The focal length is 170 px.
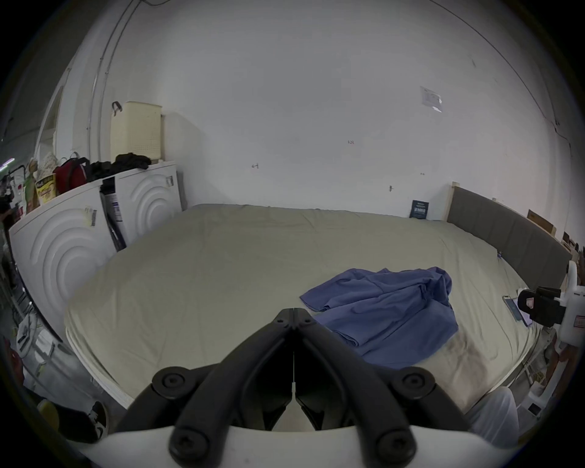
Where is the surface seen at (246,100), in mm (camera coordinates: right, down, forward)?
(-320, -939, 949)

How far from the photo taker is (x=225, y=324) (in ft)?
1.09

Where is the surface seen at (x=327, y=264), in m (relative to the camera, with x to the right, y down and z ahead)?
(0.116, 0.098, 0.561)

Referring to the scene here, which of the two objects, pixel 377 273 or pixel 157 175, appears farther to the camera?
pixel 157 175

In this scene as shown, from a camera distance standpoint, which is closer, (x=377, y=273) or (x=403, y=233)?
(x=377, y=273)

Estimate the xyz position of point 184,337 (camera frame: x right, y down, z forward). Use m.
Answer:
(-0.236, 0.223, 0.285)

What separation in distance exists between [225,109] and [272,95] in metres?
0.35

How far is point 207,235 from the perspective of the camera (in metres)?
0.71

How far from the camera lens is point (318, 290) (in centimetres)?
44.3

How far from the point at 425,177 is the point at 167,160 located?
213.4cm

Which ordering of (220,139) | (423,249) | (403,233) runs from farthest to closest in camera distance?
(220,139) > (403,233) > (423,249)

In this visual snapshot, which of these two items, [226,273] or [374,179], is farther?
[374,179]

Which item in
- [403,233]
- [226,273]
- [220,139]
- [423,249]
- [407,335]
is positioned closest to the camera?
[407,335]

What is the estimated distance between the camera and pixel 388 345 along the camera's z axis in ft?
0.92

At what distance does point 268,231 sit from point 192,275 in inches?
15.43

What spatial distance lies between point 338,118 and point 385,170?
499 mm

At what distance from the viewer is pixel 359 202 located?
3.931ft

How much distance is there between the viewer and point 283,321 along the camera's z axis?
91 mm

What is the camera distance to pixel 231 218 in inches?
35.67

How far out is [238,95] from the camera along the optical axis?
93.3 cm

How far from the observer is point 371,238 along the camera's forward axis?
0.76m

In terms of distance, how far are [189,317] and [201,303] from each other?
52 mm

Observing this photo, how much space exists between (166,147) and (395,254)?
70.21 inches
